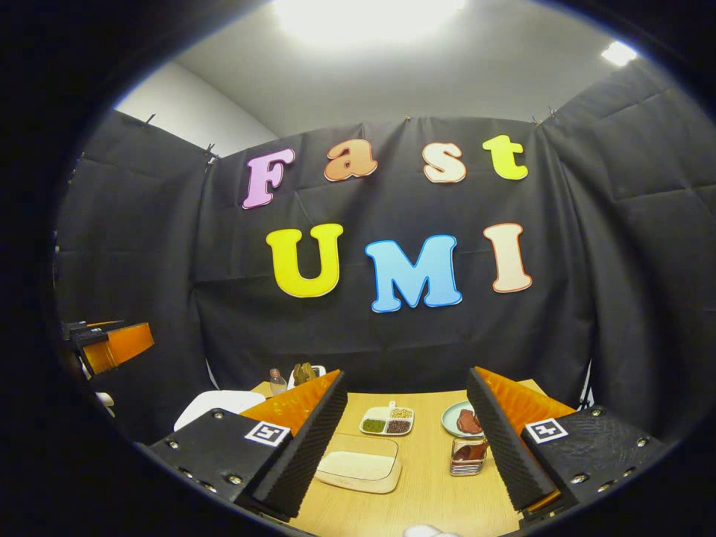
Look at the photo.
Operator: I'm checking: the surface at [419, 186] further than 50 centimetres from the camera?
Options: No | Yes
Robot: Yes
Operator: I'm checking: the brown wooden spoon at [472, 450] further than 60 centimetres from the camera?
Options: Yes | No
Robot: No
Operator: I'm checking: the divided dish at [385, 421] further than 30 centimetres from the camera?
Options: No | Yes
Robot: Yes
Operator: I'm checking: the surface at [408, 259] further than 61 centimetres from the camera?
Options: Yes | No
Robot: Yes
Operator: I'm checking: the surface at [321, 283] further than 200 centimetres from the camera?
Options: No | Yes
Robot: No
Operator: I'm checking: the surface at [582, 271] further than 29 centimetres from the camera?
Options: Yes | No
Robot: Yes
